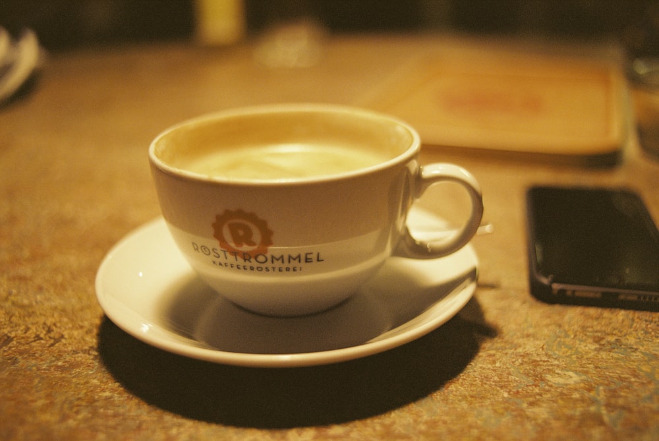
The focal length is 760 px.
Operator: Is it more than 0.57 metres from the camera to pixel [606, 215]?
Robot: no
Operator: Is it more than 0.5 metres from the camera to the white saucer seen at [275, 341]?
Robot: no
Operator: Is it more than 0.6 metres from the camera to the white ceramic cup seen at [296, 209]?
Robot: no
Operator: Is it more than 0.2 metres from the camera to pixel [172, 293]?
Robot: yes
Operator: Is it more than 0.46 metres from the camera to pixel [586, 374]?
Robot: no
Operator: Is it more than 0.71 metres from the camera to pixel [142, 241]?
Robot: no
